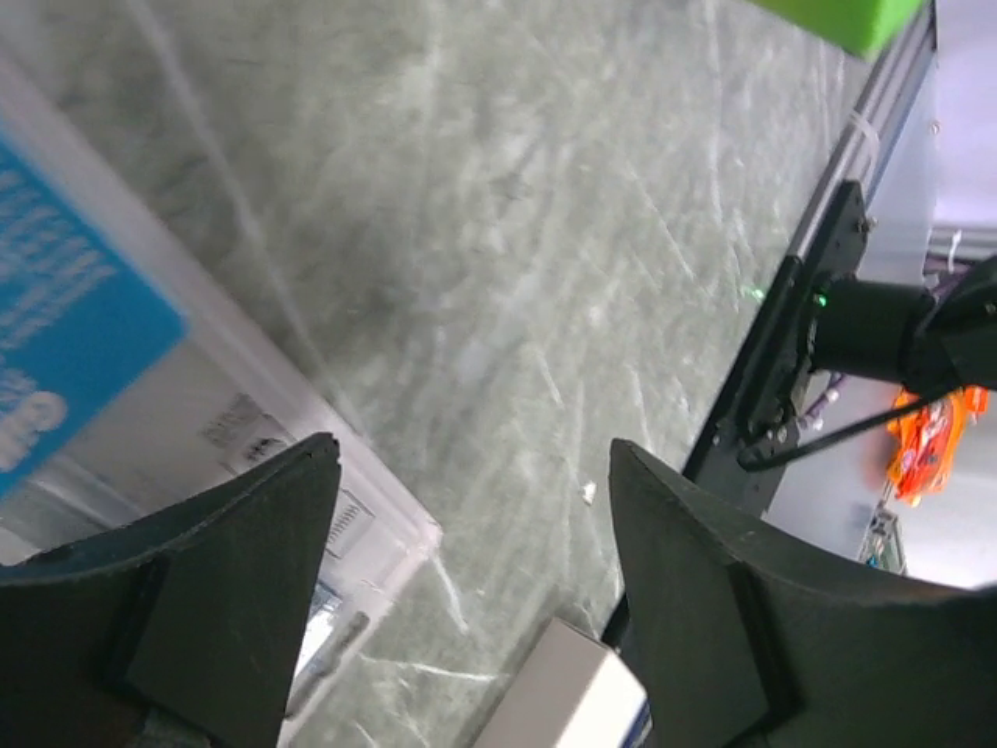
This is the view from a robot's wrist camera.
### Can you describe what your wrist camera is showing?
I see a scuffed grey-green surface between two dark gripper fingers, with a clear plastic package with a blue label on the left, a pale box at the bottom, part of a bright green object at the top, and black equipment with an orange packet beyond it on the right.

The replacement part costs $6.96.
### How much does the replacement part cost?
$6.96

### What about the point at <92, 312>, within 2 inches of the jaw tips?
no

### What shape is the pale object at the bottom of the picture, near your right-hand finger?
It is box-shaped, with flat faces and straight edges.

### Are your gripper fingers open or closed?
Open

